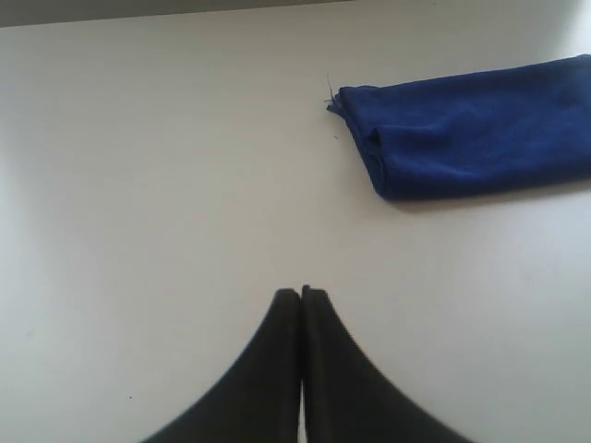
Give the 3D distance separating the surface at (133, 101) and the surface at (335, 54). Use a full sentence.
The Euclidean distance from the surface at (133, 101) to the surface at (335, 54) measures 9.3 inches.
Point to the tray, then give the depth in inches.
I don't see the tray anywhere in the frame.
The surface at (42, 172) is how far from the surface at (53, 224)? Use a full sentence.
The direct distance between the surface at (53, 224) and the surface at (42, 172) works out to 2.7 inches.
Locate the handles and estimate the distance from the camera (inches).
This photo doesn't show any handles.
Can you estimate how far the blue towel @ (472, 139) is from the surface at (538, 171)? Use a full sentence.
As the crow flies, the surface at (538, 171) to the blue towel @ (472, 139) is 2.2 inches.
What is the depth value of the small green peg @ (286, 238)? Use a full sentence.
I can't see the small green peg here.
